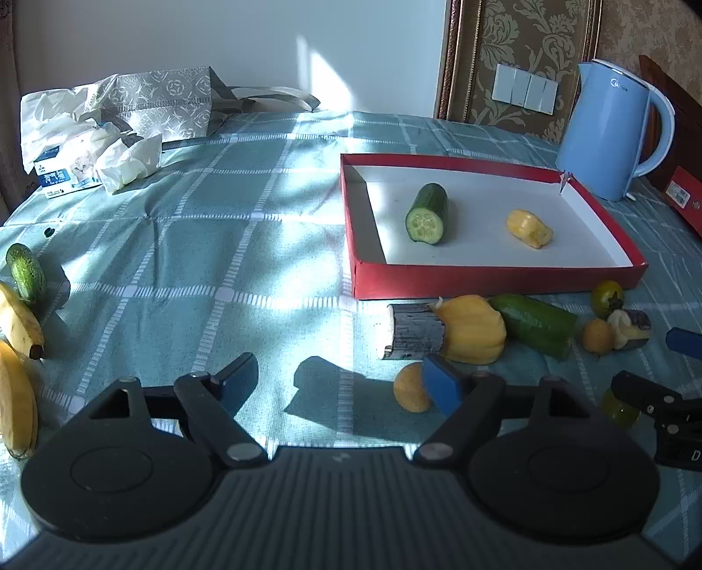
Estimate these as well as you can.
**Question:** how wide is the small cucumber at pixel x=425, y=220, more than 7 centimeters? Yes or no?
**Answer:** No.

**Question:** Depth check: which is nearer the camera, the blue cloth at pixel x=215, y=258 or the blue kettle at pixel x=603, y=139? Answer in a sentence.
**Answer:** In this photo, of the blue cloth at pixel x=215, y=258 and the blue kettle at pixel x=603, y=139, the one closer to the camera is the blue cloth.

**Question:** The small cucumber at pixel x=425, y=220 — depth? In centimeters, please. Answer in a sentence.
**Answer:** The camera is separated from the small cucumber at pixel x=425, y=220 by 26.6 centimeters.

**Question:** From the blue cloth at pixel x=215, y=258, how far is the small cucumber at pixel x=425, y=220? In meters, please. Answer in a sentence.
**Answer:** In the real scene, the blue cloth at pixel x=215, y=258 and the small cucumber at pixel x=425, y=220 are separated by 0.177 meters, point to point.

